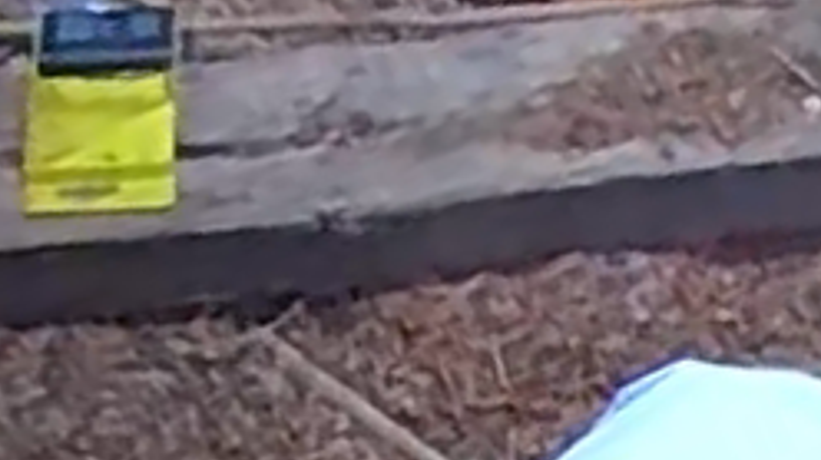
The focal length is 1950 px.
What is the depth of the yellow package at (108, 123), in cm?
101.0
